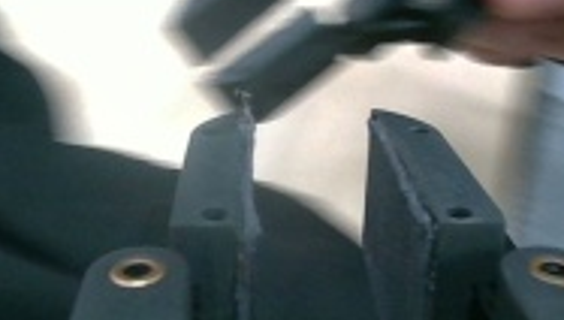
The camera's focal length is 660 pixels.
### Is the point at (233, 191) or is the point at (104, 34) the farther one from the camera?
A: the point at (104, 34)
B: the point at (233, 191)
A

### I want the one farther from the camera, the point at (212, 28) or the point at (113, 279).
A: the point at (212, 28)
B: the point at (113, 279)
A

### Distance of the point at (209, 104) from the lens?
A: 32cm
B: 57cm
A

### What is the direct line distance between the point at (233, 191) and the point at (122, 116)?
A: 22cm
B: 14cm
A

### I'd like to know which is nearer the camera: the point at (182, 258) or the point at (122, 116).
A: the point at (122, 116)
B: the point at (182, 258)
B

